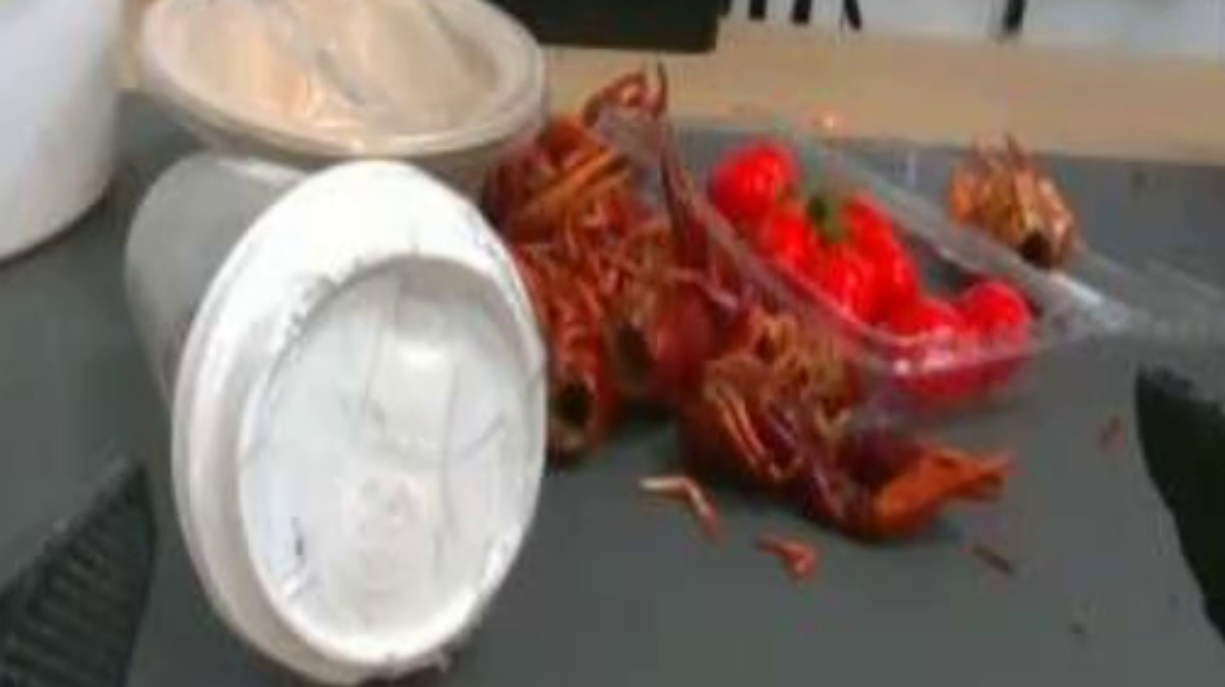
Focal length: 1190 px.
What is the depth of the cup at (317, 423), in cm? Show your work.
Physical size ≈ 8.1 cm
Opposite edges: (171, 423), (544, 423)
Size in the image = 544 − 171 = 373 px
Depth = focal length × physical size ÷ size in the image = 1190 × 8.1 ÷ 373 = 25.8 cm
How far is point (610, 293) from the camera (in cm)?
37.7
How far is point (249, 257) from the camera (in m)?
0.242
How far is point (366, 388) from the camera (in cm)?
24.8
